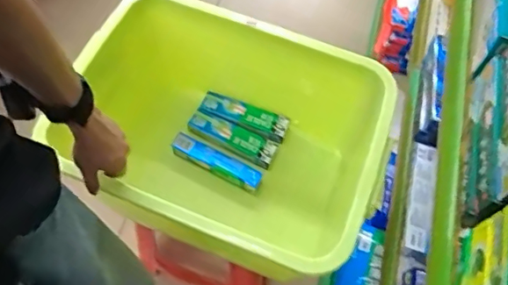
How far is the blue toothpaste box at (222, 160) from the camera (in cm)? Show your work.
Opposite edges: (173, 140), (260, 184)
Real size ≈ 19.3 cm
Apparent size = √((260 - 173)² + (184 - 140)²) = 97 px
Focal length ≈ 510 px
Distance = focal length × real size / apparent size = 510 × 19.3 / 97 = 101.5 cm
